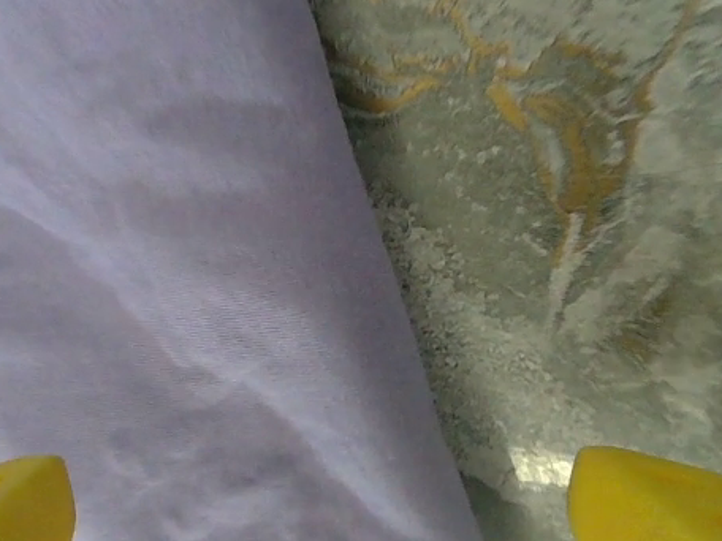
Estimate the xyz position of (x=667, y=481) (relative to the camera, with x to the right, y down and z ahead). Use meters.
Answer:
(0.038, 0.027, 0.081)

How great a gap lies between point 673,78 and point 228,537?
0.417 ft

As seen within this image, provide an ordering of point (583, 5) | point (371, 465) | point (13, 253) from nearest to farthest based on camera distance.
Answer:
point (583, 5), point (371, 465), point (13, 253)

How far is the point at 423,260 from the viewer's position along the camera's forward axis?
0.125m

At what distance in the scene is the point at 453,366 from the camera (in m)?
0.129

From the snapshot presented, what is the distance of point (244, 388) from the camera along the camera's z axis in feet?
0.428

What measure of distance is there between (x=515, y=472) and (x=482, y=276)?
0.043 metres

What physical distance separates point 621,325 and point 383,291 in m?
0.043

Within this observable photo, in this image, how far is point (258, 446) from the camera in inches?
5.30

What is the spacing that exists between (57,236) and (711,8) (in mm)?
135

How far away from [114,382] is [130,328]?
1.6cm

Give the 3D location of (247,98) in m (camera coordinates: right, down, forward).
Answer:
(-0.021, -0.032, 0.113)

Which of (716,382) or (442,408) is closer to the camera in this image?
(716,382)

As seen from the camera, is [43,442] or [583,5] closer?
[583,5]

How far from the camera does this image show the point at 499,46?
0.108 m

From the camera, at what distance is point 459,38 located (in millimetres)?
110

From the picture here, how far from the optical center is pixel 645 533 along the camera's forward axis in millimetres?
78

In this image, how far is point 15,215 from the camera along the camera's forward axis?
5.58 inches

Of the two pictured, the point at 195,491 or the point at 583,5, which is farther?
the point at 195,491

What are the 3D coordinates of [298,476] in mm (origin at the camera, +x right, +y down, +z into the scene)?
(-13, 44, 132)

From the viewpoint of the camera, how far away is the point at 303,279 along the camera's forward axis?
0.118 metres

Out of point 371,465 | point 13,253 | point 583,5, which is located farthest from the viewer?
point 13,253

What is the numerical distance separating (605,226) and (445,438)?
56mm
